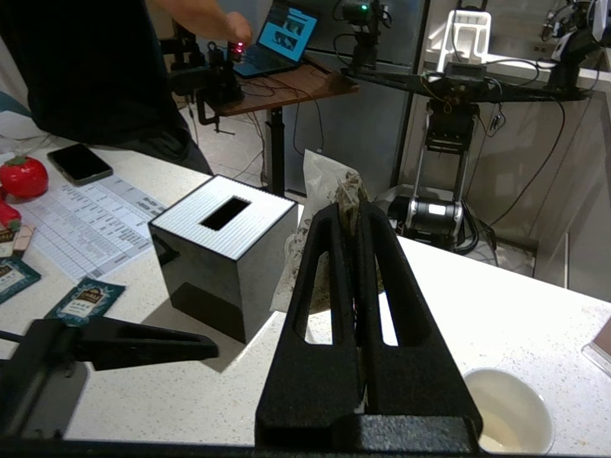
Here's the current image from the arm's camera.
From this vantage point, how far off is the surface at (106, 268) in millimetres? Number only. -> 647
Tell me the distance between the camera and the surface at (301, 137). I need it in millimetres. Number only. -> 1898
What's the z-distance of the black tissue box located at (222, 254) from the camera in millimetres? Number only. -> 449
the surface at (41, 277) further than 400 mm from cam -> Yes
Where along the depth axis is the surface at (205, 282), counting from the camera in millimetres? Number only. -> 498
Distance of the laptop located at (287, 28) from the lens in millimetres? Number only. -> 1577
